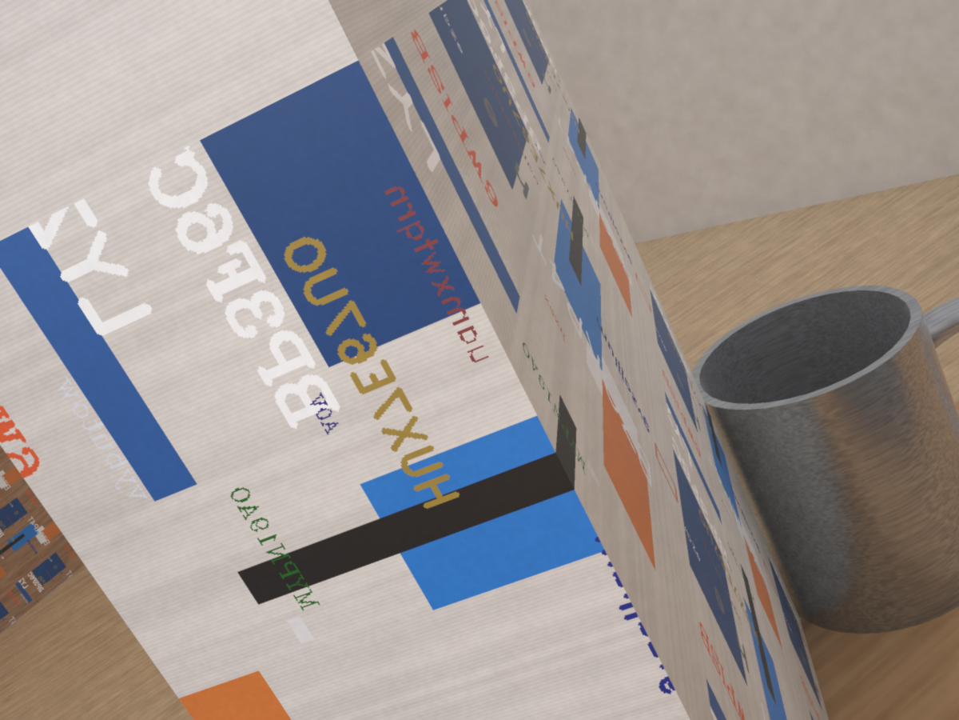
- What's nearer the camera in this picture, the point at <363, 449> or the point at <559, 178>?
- The point at <363, 449>
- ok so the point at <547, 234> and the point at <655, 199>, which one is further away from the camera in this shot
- The point at <655, 199>
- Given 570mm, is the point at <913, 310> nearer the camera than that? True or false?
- True
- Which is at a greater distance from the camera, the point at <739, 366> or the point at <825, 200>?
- The point at <825, 200>
